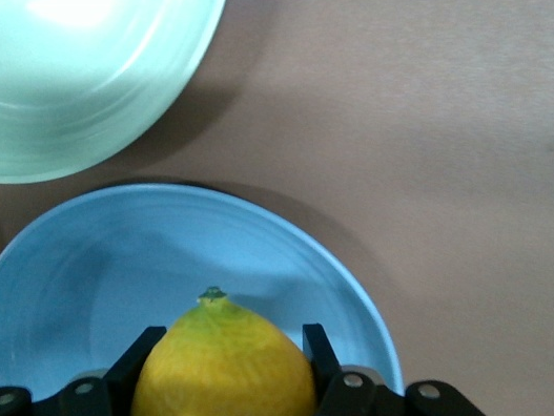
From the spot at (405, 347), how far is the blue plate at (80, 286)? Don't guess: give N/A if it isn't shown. 158 mm
